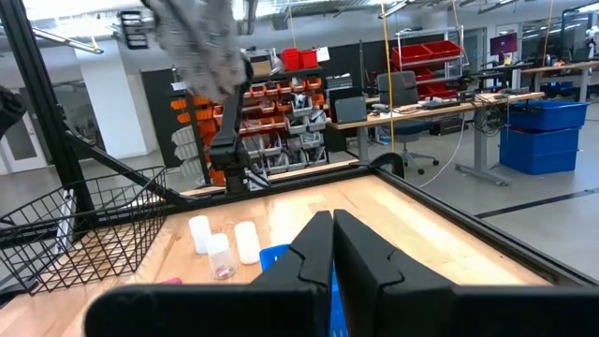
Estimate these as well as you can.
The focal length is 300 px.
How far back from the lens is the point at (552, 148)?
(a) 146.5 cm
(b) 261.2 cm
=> b
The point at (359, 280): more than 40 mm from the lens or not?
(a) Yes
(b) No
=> a
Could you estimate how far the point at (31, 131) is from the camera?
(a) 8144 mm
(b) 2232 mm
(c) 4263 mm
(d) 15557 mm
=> c
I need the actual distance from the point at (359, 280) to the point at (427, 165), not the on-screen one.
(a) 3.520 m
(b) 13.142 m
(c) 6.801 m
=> a
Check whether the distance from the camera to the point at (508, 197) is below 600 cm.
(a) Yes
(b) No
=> a
